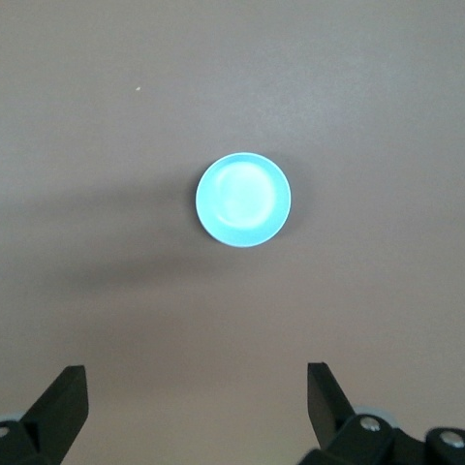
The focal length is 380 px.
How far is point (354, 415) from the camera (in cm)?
11.3
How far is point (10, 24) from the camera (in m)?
0.471
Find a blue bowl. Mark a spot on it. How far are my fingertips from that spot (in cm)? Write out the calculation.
Where the fingertips would meet: pixel (197, 370), depth: about 16.4 cm
Blue bowl: pixel (242, 193), depth: about 51.6 cm
Ahead = object depth - fingertip depth = 51.6 - 16.4 = 35.2 cm
Right of the fingertips: about 3.9 cm
Down from the fingertips: about -11.6 cm
Distance = sqrt(ahead^2 + right^2 + down^2) = sqrt(35.2^2 + 3.9^2 + (-11.6)^2) = 37.3 cm
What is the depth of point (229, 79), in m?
0.486
